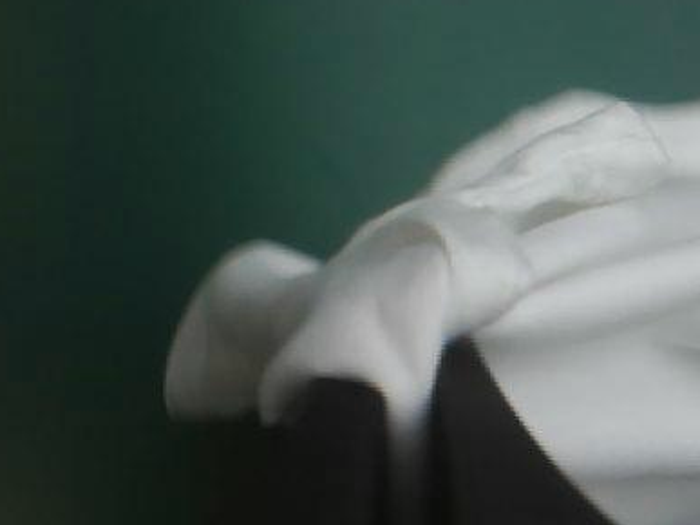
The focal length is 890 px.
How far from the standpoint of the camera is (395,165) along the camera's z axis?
38.9cm

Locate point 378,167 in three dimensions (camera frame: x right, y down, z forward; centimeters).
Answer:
(1.3, -4.1, 38.9)

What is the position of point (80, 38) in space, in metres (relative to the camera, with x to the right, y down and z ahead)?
(-0.119, -0.099, 0.397)

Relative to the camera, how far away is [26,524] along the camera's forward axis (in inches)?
14.33

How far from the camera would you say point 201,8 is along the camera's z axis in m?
0.399

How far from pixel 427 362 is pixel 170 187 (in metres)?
0.294

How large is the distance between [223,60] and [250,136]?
38 millimetres

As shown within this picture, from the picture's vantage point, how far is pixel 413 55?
15.62 inches

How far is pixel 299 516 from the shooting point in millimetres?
78

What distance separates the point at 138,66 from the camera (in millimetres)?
395

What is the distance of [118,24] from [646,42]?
24.0 cm

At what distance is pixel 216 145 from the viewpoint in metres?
0.390

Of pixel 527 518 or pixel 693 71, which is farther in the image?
pixel 693 71

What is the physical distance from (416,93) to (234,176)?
0.089 meters

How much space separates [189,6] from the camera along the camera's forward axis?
0.399 metres

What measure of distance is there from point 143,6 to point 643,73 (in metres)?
0.228

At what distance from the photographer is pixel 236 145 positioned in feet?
1.279

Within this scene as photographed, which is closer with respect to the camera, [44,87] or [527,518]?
[527,518]

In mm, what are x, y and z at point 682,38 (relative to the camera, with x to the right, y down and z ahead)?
(154, -103, 398)

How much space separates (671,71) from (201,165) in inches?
8.50
